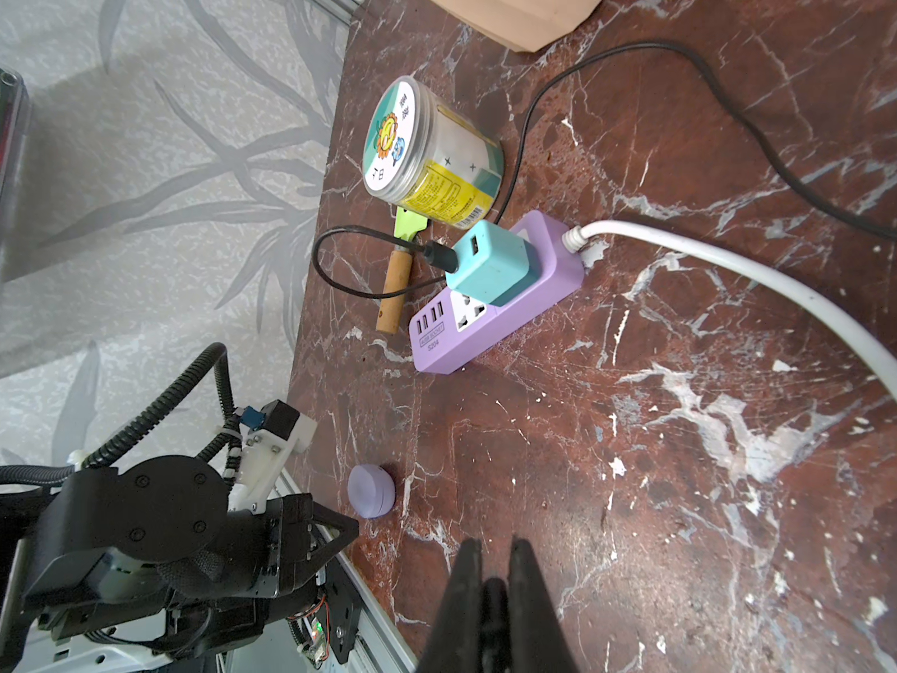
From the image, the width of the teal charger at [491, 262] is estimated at 5.2 cm.
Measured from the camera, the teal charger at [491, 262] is 21.1 cm away.
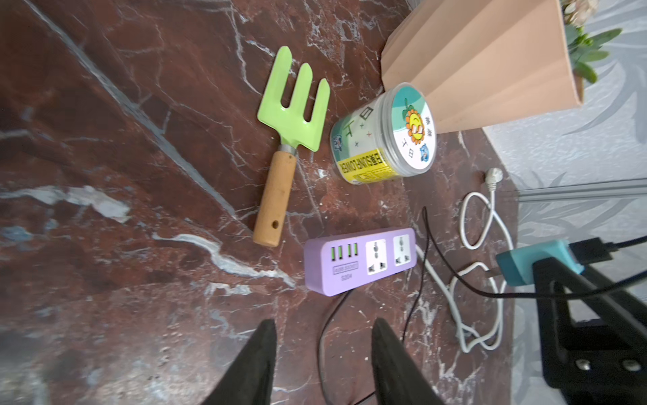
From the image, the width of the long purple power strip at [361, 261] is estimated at 5.2 cm.
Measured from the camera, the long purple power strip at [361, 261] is 24.3 cm away.
